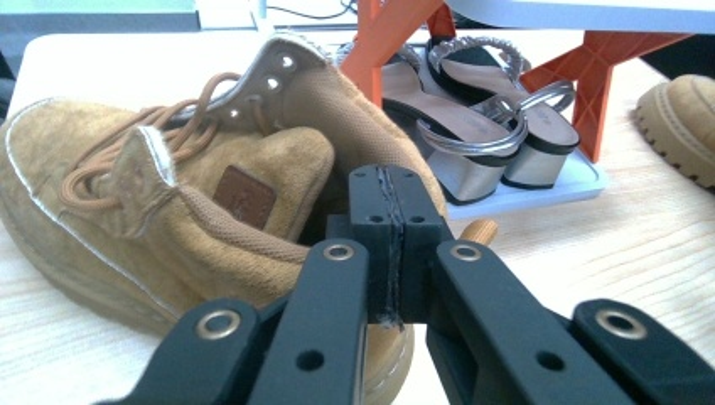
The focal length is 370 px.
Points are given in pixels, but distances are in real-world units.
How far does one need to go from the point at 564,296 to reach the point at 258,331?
0.28 m

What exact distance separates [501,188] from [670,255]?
0.16 metres

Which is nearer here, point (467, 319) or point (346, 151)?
point (467, 319)

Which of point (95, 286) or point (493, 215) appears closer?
point (95, 286)

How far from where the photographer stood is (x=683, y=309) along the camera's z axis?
0.28 m

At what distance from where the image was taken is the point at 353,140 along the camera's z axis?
14.3cm

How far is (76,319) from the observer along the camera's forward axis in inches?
8.01

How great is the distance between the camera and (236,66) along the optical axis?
1.239 feet

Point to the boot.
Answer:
(253, 169)

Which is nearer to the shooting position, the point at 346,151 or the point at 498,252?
the point at 346,151

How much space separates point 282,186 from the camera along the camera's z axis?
138mm

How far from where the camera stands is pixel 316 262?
0.241 feet

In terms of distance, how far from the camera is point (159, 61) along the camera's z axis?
1.185 feet

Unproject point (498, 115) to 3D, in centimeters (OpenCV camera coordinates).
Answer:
(11.6, -7.0, 29.5)

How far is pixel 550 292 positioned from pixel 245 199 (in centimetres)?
23.6

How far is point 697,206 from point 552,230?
18.8 centimetres

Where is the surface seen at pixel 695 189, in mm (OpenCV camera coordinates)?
(360, -12, 384)

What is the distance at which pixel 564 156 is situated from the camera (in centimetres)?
29.4
